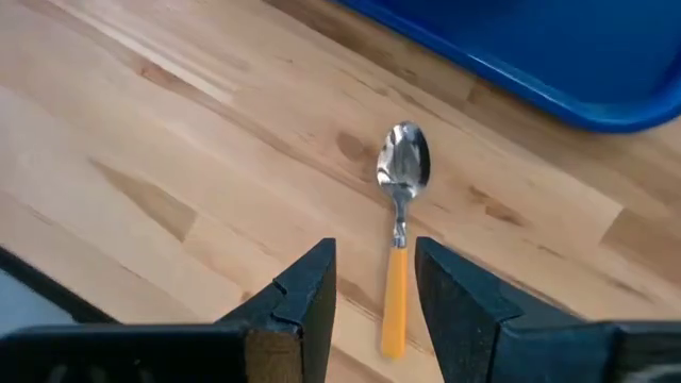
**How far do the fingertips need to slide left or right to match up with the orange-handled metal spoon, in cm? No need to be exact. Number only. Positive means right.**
3

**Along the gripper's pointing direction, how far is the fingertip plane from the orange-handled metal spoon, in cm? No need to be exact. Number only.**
16

